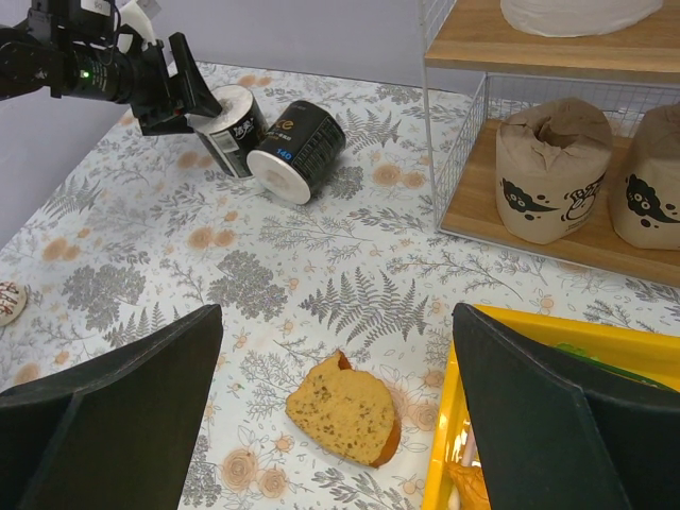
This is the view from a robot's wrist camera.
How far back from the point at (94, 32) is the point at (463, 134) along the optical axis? About 14.0 centimeters further away.
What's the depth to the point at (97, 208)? The point at (97, 208) sits about 71.6 centimeters away.
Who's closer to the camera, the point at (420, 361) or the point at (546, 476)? The point at (546, 476) is nearer the lens.
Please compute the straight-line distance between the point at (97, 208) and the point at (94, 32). Around 35.4 centimeters.
